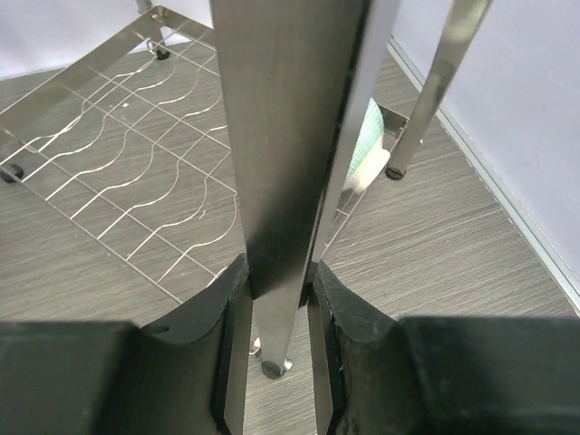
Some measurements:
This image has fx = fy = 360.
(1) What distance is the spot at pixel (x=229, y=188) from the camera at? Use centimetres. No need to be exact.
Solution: 42 cm.
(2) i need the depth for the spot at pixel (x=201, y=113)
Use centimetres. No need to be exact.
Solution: 47 cm.
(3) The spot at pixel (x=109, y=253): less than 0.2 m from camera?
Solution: Nope.
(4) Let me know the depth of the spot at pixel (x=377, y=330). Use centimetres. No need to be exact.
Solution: 7 cm.
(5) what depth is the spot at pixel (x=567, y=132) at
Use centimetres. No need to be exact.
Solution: 38 cm.
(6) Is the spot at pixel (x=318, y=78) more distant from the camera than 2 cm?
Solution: Yep.
